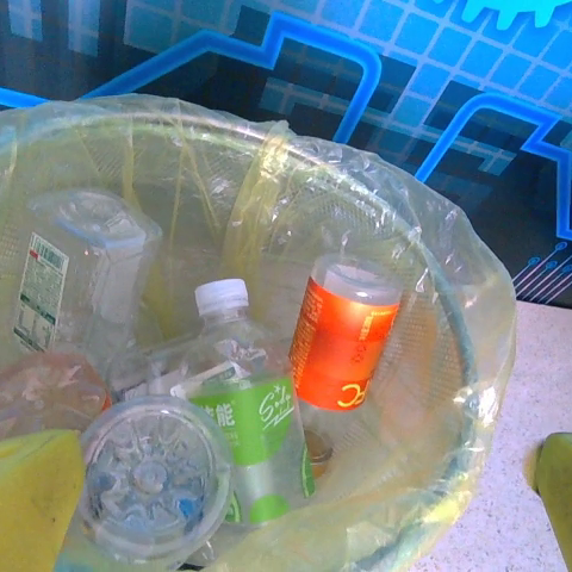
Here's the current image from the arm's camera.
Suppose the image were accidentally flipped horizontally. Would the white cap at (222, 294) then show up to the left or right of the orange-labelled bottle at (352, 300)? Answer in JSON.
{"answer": "right"}
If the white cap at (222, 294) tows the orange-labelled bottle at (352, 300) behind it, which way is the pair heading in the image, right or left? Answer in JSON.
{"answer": "left"}
